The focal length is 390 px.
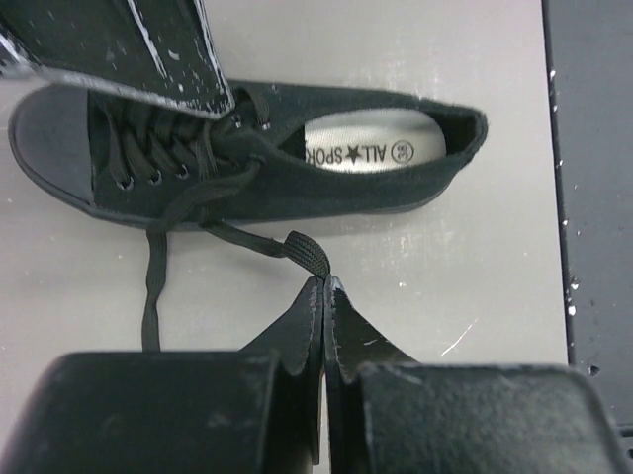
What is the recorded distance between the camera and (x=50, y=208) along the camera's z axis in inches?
9.72

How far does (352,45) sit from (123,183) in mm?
160

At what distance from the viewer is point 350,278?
244 mm

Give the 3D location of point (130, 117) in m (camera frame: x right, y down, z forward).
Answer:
(-0.097, -0.061, 0.194)

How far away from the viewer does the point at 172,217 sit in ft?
0.668

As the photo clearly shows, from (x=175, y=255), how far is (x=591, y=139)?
0.889ft

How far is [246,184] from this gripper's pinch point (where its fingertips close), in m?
0.063

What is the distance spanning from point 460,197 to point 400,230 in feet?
0.141

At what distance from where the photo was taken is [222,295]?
0.807 ft

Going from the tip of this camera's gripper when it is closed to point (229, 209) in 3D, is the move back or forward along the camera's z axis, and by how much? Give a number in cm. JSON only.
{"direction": "forward", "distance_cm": 5.5}

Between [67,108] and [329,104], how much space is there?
0.455 feet

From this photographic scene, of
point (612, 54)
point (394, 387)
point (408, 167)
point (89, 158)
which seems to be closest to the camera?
point (394, 387)

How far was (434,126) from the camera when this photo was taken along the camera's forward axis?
217mm

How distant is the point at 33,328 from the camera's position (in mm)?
249

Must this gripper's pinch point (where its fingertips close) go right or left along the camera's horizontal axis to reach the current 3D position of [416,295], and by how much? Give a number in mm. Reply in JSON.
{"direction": "right", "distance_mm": 59}

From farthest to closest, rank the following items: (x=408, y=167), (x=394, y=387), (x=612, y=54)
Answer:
(x=612, y=54) → (x=408, y=167) → (x=394, y=387)

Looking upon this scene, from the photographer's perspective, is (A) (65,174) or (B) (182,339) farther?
(B) (182,339)

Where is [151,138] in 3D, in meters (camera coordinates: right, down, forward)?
(-0.086, -0.050, 0.194)

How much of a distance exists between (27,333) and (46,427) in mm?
280

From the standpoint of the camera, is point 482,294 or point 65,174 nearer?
point 65,174

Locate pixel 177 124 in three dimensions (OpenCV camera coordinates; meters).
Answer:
(-0.072, -0.056, 0.191)

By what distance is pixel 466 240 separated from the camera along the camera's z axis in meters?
0.243

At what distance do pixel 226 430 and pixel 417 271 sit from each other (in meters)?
0.224

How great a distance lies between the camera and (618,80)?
23.5 centimetres

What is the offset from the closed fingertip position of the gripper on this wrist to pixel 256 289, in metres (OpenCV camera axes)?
(-0.042, 0.014, 0.096)

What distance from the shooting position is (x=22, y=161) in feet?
0.684
